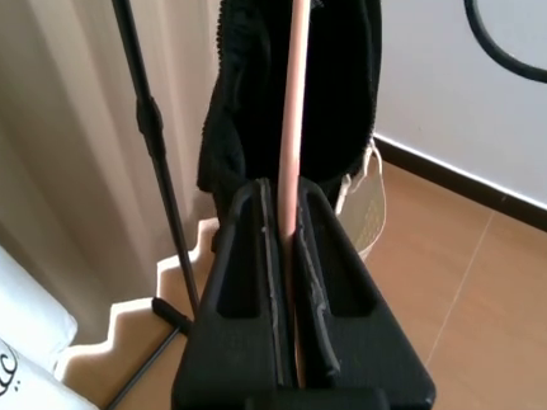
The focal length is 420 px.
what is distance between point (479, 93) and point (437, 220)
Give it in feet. 1.5 ft
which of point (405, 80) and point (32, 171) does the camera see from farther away Point (405, 80)
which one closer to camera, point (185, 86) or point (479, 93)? Point (185, 86)
